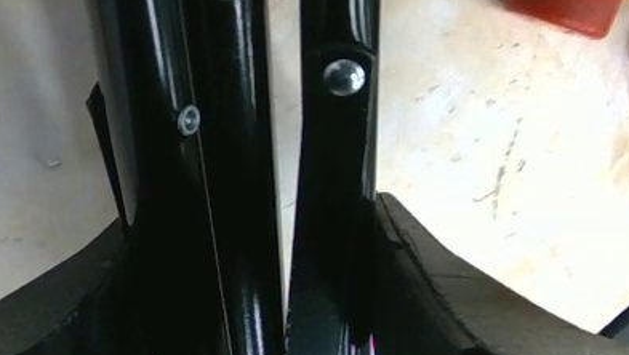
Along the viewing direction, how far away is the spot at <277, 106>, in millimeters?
157 mm
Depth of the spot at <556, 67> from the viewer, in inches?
8.1 in
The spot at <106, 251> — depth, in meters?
0.107 m
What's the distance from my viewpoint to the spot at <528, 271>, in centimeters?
23.6 cm
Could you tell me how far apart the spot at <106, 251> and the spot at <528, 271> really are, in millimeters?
166 mm
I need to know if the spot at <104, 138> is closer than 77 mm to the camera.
no
